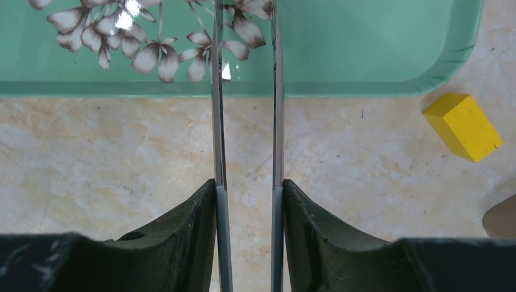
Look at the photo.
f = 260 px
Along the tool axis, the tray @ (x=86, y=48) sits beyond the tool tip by 0.105 metres.
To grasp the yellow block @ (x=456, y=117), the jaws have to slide right.
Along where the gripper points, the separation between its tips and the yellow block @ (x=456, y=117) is 0.061 metres.
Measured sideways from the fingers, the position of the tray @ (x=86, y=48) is 0.126 metres left.
